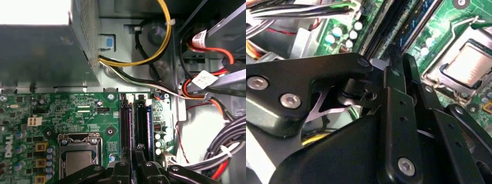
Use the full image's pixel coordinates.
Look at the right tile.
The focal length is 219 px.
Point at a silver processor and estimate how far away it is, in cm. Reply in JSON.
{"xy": [473, 63], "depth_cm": 17.5}
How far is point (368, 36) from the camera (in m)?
0.169
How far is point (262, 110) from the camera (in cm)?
6.7
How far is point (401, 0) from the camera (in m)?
0.159
